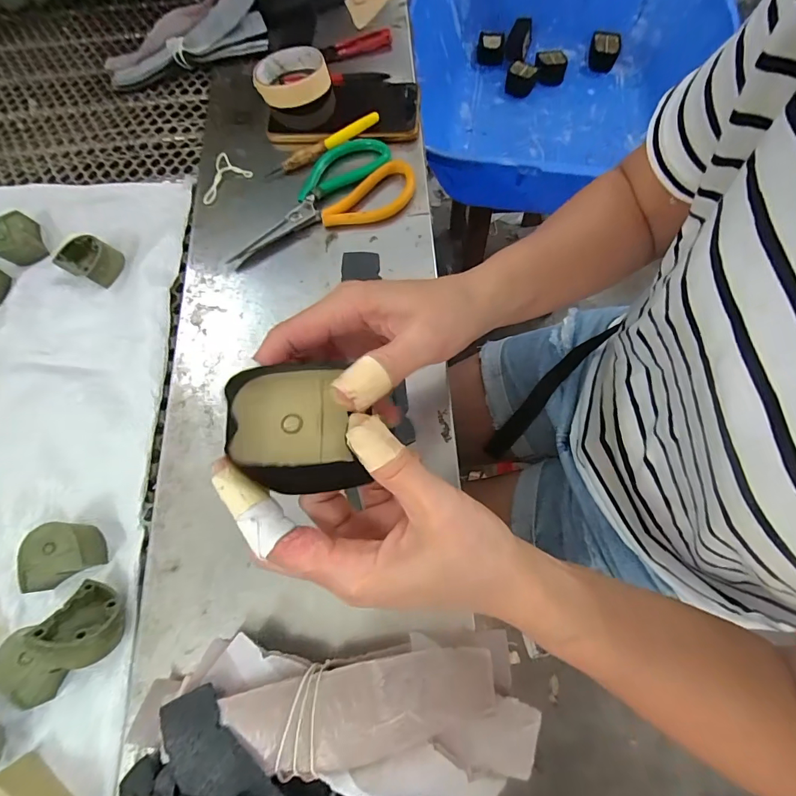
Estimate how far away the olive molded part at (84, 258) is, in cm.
39.6
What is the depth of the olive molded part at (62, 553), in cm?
30.7
